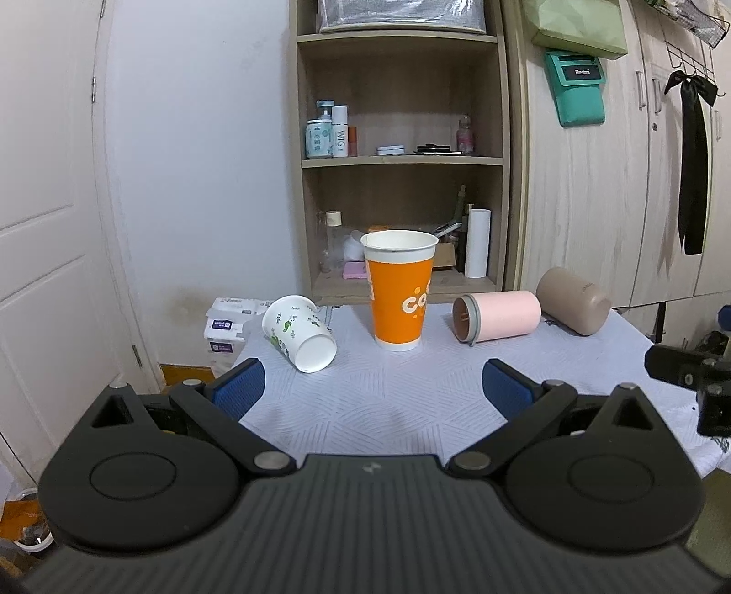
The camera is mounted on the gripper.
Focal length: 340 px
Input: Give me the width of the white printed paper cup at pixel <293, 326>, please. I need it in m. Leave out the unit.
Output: 0.057
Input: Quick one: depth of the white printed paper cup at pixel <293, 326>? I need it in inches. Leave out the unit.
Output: 14.7
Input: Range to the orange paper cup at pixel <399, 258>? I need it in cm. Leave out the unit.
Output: 36.5
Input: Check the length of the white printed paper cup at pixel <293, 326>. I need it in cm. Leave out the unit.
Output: 10.1
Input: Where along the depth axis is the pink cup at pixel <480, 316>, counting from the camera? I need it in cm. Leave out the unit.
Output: 39.8
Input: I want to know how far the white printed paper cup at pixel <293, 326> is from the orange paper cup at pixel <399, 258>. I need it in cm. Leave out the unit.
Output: 14.0
